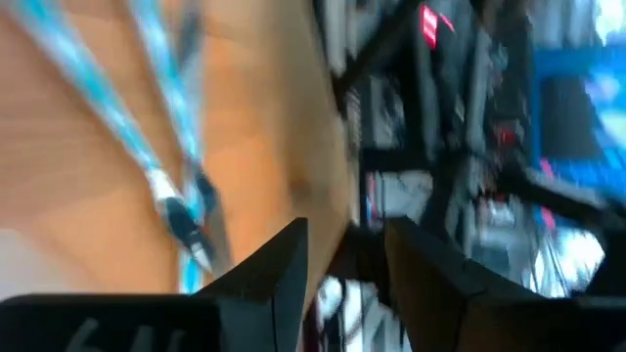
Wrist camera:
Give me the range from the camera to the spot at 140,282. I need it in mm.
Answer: approx. 176 mm
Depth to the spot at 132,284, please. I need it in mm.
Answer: approx. 173 mm
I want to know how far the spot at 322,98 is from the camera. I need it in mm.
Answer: approx. 241 mm
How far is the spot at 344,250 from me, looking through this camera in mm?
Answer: approx. 335 mm
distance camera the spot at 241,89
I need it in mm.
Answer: approx. 236 mm
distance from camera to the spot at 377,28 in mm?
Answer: approx. 236 mm
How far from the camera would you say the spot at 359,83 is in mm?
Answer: approx. 254 mm
